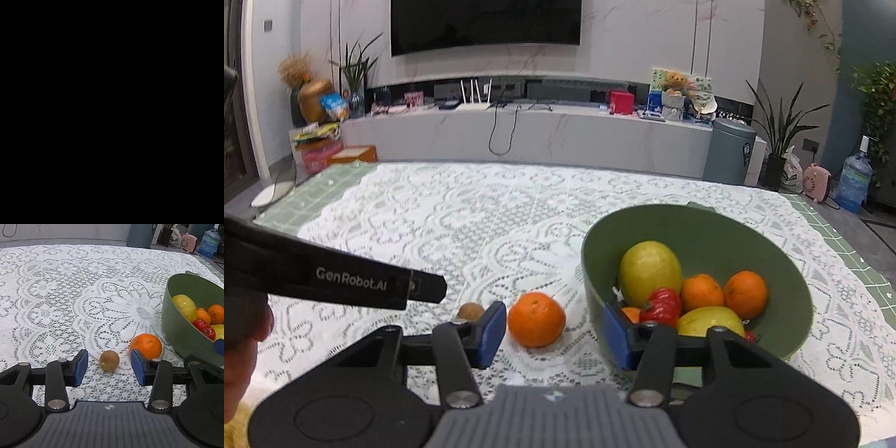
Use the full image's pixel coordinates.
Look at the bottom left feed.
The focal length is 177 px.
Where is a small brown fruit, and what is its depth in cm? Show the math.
Pixel: (109, 360)
Edges: (99, 357), (118, 364)
Size in pixels = sqrt((118 - 99)^2 + (364 - 357)^2) = 20 px
True size ≈ 2.7 cm
Distance = focal length * true size / size in pixels = 177 * 2.7 / 20 = 23.9 cm
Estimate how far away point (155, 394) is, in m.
0.068
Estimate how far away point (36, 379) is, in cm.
8.9
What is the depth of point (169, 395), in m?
0.066
